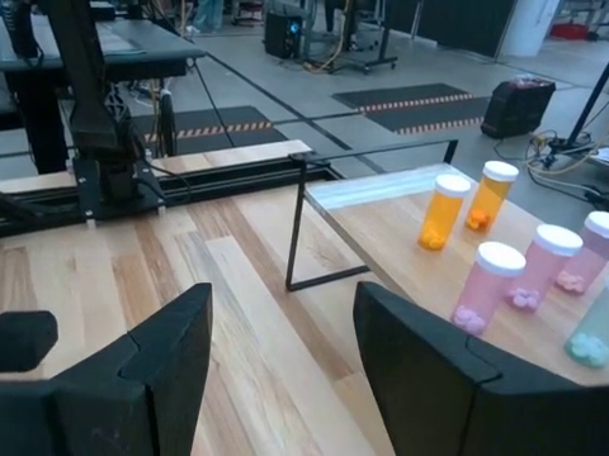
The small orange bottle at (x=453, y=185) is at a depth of 0.325 m.
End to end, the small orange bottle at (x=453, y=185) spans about 0.066 m.
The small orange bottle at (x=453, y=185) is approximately 0.024 m in width.
